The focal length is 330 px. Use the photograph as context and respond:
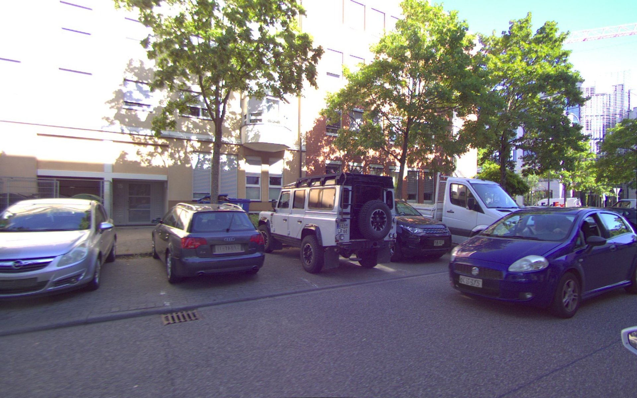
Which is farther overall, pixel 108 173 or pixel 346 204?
pixel 108 173

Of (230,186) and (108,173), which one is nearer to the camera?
(108,173)

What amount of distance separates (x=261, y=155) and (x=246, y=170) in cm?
121

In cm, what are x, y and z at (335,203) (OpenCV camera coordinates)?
(30, 4, 643)

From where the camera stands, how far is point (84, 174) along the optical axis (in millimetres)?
14412

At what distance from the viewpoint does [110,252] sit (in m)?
7.90

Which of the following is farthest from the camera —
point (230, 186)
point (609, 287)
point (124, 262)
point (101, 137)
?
point (230, 186)

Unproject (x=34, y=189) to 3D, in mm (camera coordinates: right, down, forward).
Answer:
(-11961, -476, 13645)

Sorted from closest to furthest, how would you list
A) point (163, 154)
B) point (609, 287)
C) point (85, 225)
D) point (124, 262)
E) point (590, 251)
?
1. point (590, 251)
2. point (609, 287)
3. point (85, 225)
4. point (124, 262)
5. point (163, 154)

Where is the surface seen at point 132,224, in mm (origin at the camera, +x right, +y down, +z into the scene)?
(-9648, 1148, 16765)

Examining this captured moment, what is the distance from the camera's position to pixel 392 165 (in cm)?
2362

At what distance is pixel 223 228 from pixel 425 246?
525 cm

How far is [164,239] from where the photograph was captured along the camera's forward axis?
547cm

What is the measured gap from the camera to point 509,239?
528cm

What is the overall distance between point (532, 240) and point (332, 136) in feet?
54.7

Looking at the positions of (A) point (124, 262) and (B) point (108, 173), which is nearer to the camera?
(A) point (124, 262)

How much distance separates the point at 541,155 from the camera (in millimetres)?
23440

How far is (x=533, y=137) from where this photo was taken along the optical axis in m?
23.9

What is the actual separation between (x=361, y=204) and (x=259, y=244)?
2.13 metres

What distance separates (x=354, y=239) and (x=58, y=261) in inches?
192

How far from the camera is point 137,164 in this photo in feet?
50.9

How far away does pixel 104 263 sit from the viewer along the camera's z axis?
293 inches

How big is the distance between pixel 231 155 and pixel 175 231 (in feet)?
42.0
